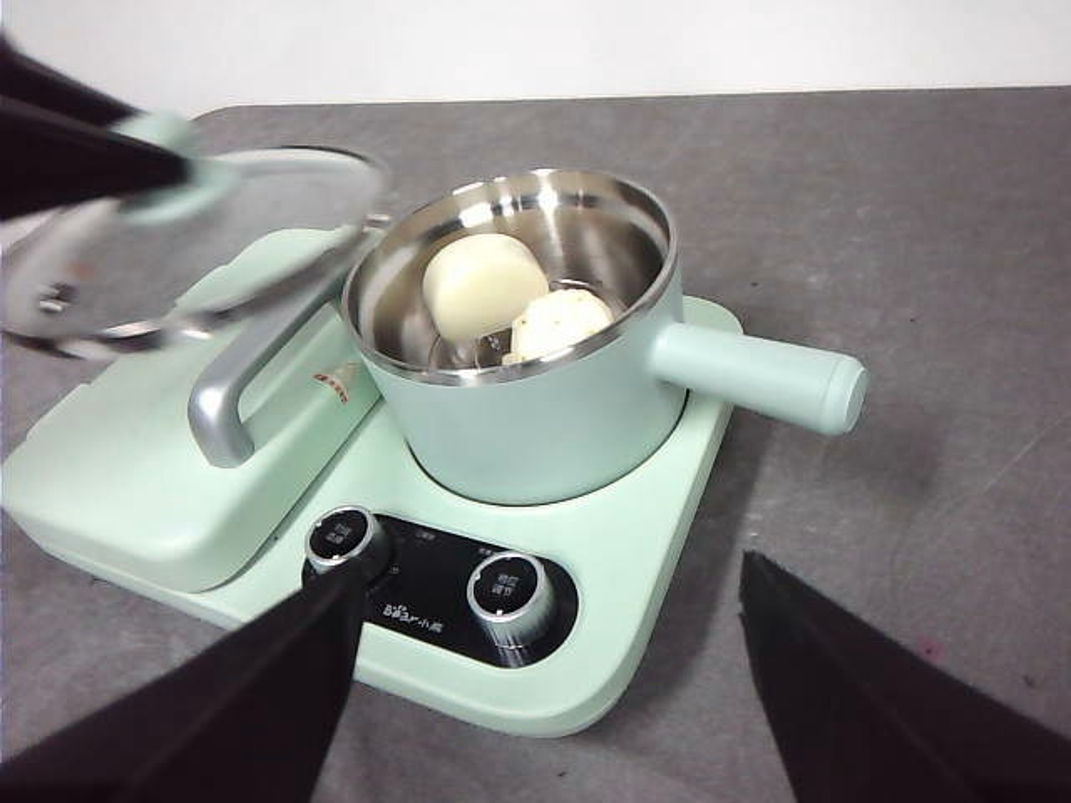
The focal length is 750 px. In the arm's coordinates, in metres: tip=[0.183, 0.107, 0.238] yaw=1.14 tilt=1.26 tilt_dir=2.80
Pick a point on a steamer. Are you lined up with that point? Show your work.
Steamer: at (536, 420)
Where the gripper would land if it went straight down: below the picture
Gap right in the picture ~ -0.032 m
Gap up in the picture ~ 0.157 m
Picture right, in the arm's axes = (cos(yaw), sin(yaw)) = (cos(1.14), sin(1.14)) = (0.418, 0.909)
Picture up, in the arm's axes = (-sin(yaw), cos(yaw)) = (-0.909, 0.418)
Move = gap right * picture right + gap up * picture up = -0.032 * (0.418, 0.909) + 0.157 * (-0.909, 0.418) = (-0.156, 0.037) m
Target = tip + move = (0.183, 0.107) + (-0.156, 0.037) = (0.027, 0.144) m
Length of the move = sqrt((-0.156)**2 + 0.037**2) = 0.160 m
Lined up (within 0.02 m)? 0.160 >= 0.02, so no
